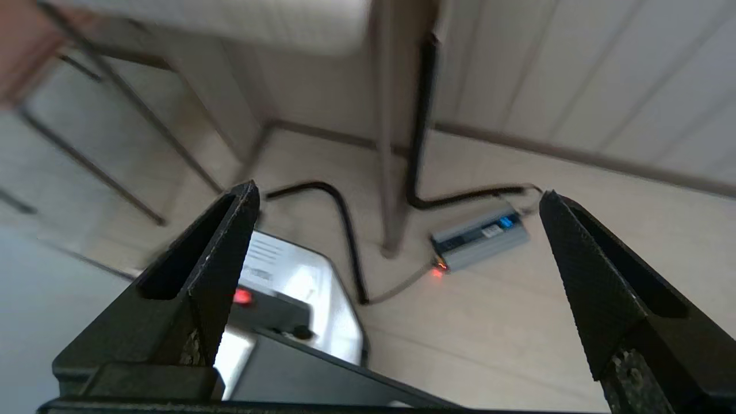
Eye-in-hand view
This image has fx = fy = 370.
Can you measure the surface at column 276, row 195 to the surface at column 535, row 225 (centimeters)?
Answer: They're about 70.9 cm apart.
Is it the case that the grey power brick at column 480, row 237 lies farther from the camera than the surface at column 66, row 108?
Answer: no
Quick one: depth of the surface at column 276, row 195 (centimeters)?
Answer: Around 105.9 cm.
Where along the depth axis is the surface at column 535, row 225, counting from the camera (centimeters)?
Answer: Around 94.9 cm.
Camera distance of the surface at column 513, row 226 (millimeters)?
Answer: Close to 922 mm.
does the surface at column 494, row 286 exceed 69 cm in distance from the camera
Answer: yes
